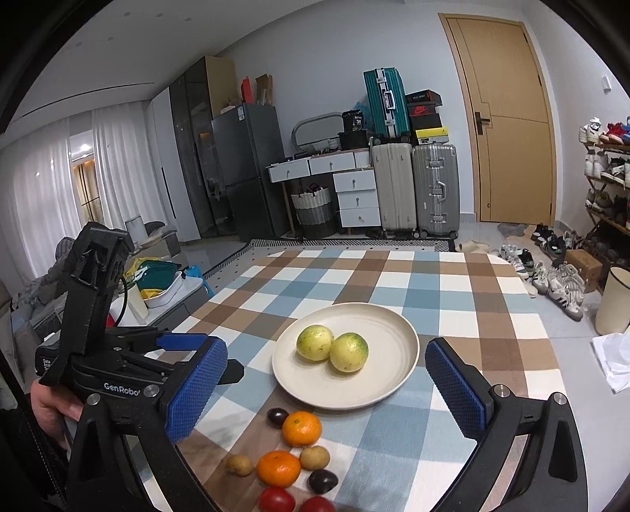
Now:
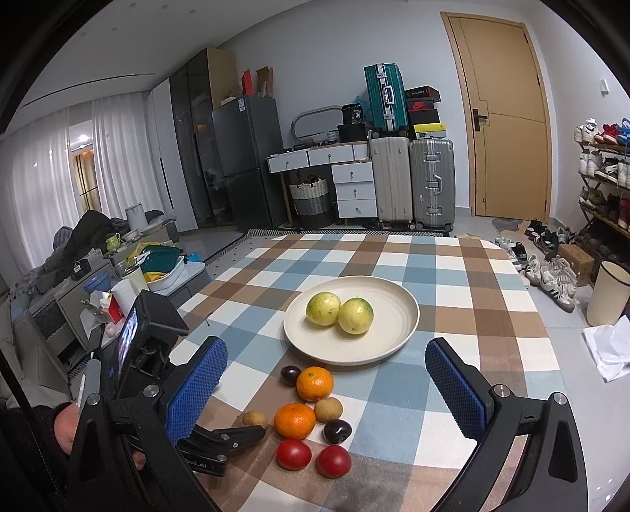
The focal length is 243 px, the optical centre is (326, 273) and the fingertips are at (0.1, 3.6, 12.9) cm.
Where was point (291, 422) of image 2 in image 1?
[273, 472]
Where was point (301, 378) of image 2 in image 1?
[287, 424]
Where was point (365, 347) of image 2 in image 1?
[358, 388]
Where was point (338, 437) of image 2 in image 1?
[322, 488]
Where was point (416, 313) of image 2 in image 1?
[416, 347]
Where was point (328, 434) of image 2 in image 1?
[313, 483]
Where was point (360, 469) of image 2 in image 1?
out of view
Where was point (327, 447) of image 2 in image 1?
[310, 498]
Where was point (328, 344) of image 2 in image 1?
[319, 383]
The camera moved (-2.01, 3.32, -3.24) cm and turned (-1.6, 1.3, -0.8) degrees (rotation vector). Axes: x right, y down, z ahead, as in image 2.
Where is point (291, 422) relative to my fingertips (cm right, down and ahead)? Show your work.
Same point in image 1: (273, 472)
Lens distortion: too large to triangulate
Estimated depth ≈ 19.3 cm
Right of the camera ≈ -3.3 cm
Down from the camera ≈ 13.8 cm
From the fingertips = (right, down, depth) − fingertips = (-3.3, 13.8, 19.3) − (0.1, 3.6, 12.9) = (-3.4, 10.2, 6.4) cm
Between the fingers? no
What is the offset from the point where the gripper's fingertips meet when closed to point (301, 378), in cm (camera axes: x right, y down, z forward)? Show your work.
Same point in image 1: (287, 424)
Lens distortion: too large to triangulate
Estimated depth ≈ 24.3 cm
Right of the camera ≈ -2.7 cm
Down from the camera ≈ 11.3 cm
From the fingertips = (right, down, depth) − fingertips = (-2.7, 11.3, 24.3) − (0.1, 3.6, 12.9) = (-2.8, 7.7, 11.4) cm
Between the fingers? no
